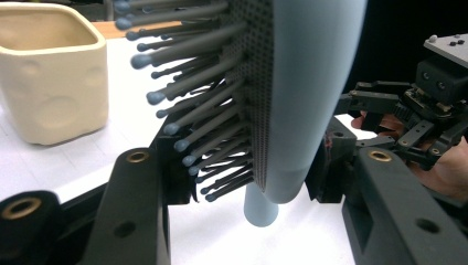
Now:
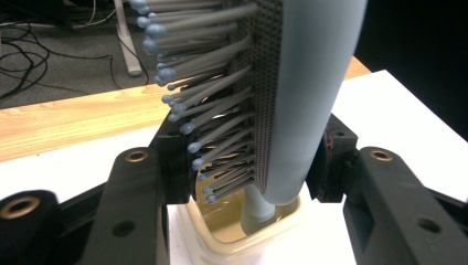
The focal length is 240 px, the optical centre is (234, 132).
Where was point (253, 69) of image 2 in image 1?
moved
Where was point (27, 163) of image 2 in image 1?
out of view
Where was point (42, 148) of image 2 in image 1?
out of view
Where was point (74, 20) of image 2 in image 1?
out of view
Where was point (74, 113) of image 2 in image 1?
out of view
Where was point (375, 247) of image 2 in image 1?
on the gripper
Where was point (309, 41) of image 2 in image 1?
on the gripper
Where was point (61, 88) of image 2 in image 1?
out of view
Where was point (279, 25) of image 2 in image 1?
on the gripper
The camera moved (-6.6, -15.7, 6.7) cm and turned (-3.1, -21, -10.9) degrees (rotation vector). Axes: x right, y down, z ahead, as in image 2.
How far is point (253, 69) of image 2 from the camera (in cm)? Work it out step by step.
Match in image 1: it moved, so can't triangulate
Depth by eye ≈ 6.7 cm
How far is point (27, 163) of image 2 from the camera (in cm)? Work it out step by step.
Match in image 1: out of view, so can't triangulate
Depth by eye ≈ 25.6 cm
